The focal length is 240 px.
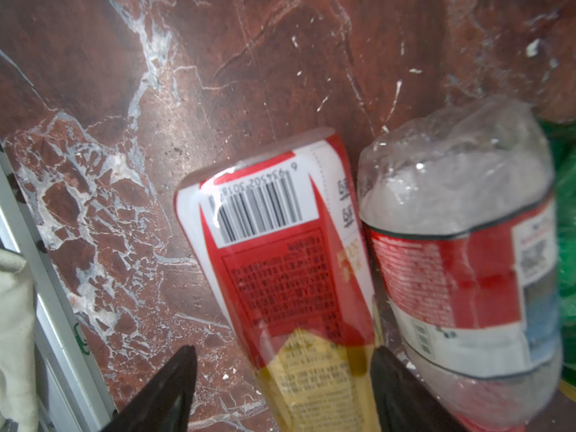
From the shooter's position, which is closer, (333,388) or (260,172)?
(260,172)

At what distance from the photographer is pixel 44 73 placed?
0.126 m

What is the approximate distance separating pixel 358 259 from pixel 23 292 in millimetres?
211

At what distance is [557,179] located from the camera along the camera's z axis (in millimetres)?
97

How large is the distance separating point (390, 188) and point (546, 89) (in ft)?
0.376

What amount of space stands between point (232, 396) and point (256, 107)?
0.630 ft

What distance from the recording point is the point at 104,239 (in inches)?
5.94

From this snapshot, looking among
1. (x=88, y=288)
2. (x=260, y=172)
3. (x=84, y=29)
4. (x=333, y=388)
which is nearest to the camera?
(x=260, y=172)

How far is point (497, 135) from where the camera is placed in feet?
0.233

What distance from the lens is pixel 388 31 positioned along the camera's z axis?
0.120 metres

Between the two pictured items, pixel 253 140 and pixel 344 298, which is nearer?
pixel 344 298

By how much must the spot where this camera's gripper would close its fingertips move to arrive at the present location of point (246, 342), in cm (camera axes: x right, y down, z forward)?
(-1.2, -0.5, 0.0)

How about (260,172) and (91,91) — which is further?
(91,91)

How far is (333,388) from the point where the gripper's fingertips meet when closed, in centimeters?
2.5

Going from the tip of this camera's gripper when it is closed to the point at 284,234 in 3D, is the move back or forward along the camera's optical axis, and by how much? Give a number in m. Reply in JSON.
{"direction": "back", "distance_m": 0.017}

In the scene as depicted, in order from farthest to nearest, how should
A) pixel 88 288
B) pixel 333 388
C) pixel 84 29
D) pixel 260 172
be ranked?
pixel 88 288 → pixel 84 29 → pixel 333 388 → pixel 260 172

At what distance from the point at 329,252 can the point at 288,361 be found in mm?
44

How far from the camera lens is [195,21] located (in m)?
0.120

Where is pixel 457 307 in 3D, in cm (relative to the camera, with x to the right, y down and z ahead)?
(5.9, 3.0, 8.8)

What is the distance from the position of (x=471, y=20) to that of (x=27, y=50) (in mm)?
224

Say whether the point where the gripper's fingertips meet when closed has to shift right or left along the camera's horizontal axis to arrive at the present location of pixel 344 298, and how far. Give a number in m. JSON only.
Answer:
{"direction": "right", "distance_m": 0.024}

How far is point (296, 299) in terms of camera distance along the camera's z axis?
0.274ft

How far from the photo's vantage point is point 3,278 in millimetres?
144

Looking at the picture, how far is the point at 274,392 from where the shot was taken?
0.099 meters

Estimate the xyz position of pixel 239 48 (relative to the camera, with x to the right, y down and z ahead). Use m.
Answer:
(-0.025, -0.079, 0.123)

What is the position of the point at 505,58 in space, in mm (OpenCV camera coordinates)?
(106, -72, 123)

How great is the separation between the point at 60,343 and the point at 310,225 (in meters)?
0.218
